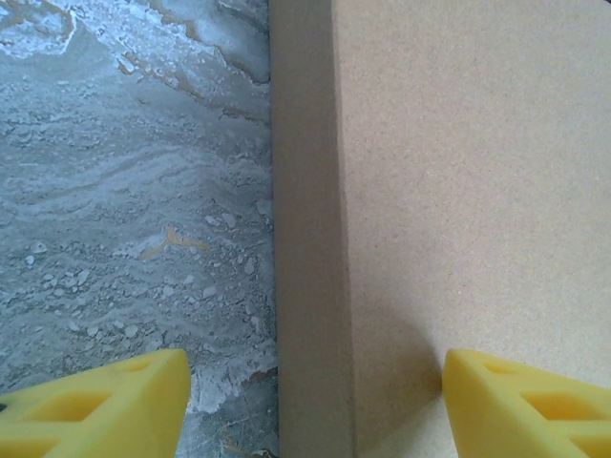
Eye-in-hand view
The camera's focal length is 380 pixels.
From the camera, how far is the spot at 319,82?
Roughly 0.099 metres.
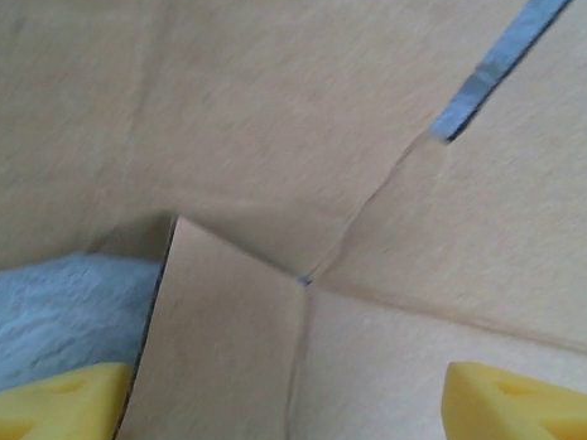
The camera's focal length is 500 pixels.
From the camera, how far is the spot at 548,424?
Roughly 0.070 metres.
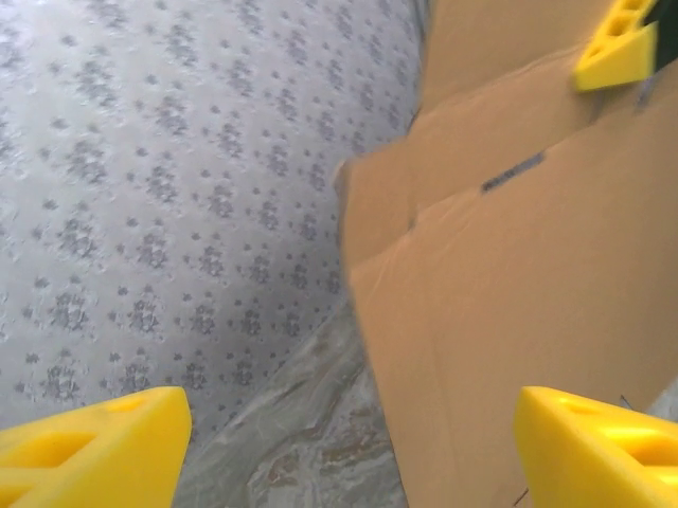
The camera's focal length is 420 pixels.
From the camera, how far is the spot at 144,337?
Roughly 0.550 metres.
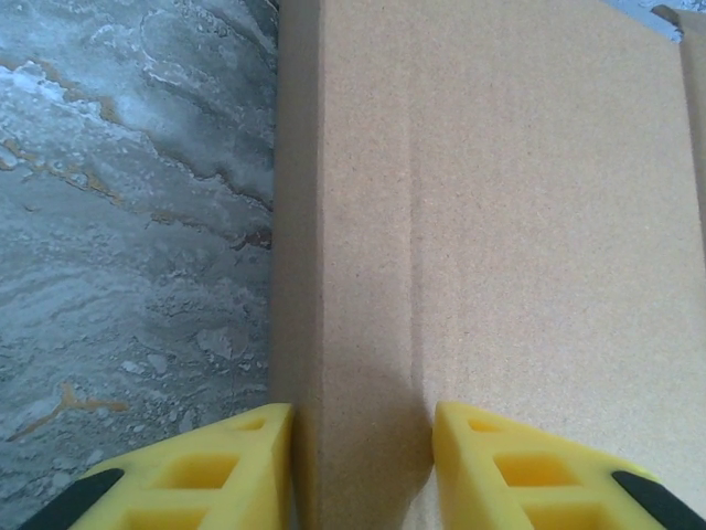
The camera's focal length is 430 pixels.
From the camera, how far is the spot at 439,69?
Roughly 0.109 metres.
